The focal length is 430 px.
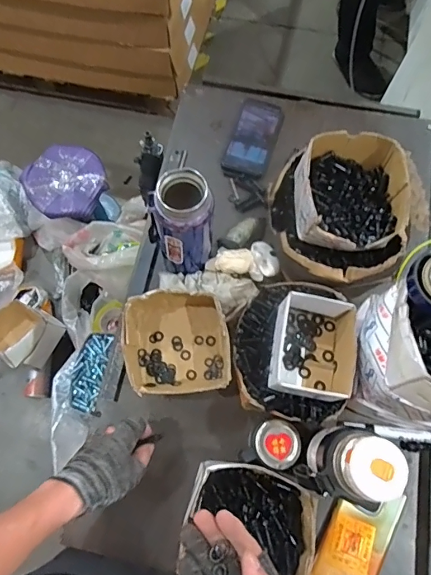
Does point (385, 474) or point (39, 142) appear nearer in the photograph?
point (385, 474)

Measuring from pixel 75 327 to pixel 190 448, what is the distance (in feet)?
2.316

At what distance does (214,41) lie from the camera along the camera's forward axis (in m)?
1.728

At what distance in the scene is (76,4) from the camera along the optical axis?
1.193 metres

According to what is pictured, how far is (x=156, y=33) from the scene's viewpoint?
3.951 ft

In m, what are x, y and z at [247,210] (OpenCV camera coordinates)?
(0.055, -0.134, 0.742)

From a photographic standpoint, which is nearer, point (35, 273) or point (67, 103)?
point (35, 273)

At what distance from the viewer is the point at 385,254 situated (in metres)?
0.654

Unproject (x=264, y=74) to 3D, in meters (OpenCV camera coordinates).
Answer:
(0.193, -0.837, 1.659)

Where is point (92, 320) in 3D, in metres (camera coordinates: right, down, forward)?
(-0.351, 0.094, 1.215)

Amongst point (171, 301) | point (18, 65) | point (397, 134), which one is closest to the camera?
point (171, 301)

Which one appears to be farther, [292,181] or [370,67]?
[370,67]

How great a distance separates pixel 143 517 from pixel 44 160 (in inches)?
37.58

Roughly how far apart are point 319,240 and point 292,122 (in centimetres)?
30.0

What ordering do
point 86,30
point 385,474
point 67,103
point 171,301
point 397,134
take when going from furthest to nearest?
point 67,103
point 86,30
point 397,134
point 171,301
point 385,474

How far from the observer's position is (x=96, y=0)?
114.8 centimetres

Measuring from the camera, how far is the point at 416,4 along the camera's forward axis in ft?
4.470

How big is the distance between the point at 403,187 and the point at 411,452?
0.373m

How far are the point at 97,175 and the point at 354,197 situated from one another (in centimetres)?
75.5

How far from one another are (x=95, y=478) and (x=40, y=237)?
1.034 metres

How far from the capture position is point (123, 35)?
4.063 feet

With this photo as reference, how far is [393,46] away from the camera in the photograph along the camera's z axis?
1681mm

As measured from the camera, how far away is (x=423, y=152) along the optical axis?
790mm
